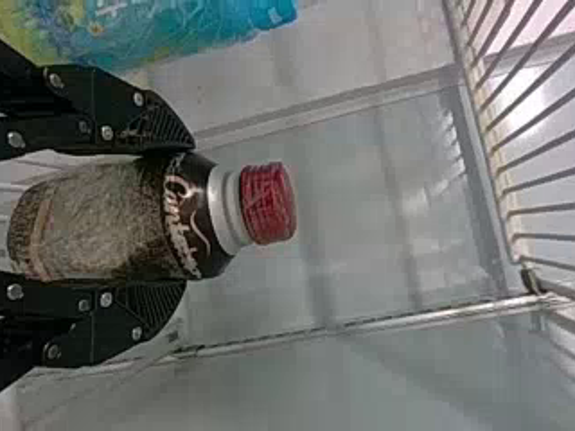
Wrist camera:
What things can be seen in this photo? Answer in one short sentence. A dark bottle with a red cap, a blue and green bottle-like item, black gripper fingers, white wire racks and a pale smooth surface are in view.
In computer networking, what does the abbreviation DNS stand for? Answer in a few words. Domain Name System
The red-capped bottle located at (257,203) is how far from the camera? Use centimeters. Digits only. 18.1
Please report the distance between the lens and the point at (398,232). Use centimeters. Digits only. 32.1
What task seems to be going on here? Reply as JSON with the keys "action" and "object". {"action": "picking up or placing", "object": "red-capped bottle"}
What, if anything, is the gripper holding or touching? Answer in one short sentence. The gripper is holding a dark bottle with a red cap.
How far away does the point at (123,266) sit from the point where this was shot? Use centimeters. Digits only. 17.5
If you measured from the camera, would the point at (230,200) or the point at (468,203) be closer? point at (230,200)
